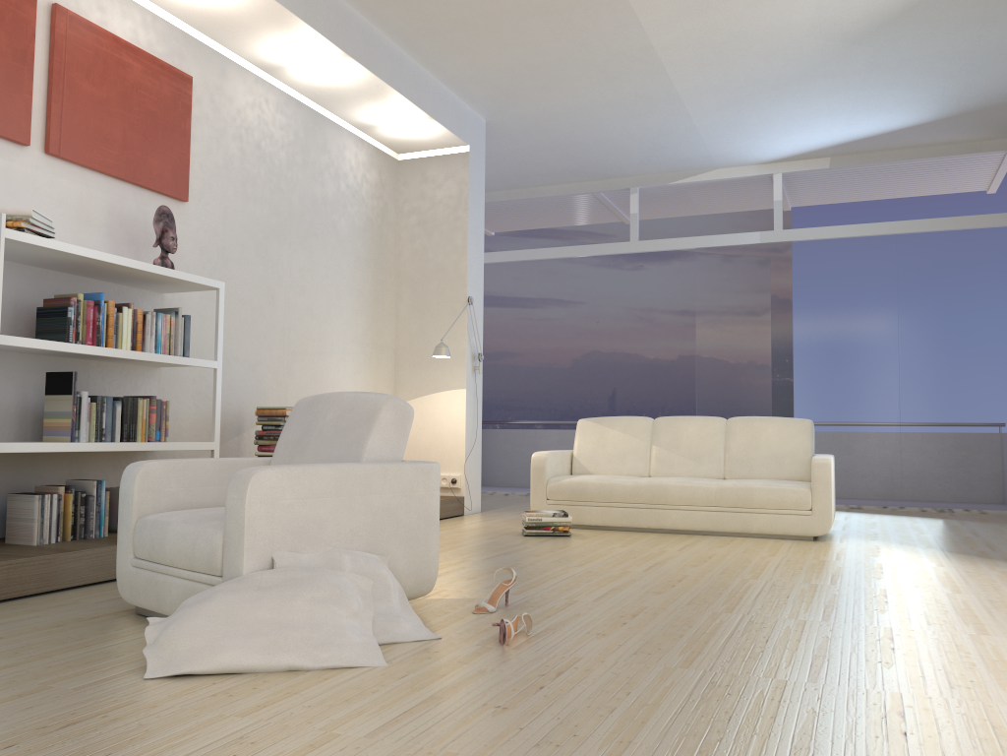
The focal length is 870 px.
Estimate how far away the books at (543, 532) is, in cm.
609.2
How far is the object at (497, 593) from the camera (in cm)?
346.6
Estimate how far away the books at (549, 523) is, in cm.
609.7
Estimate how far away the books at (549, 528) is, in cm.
609.3
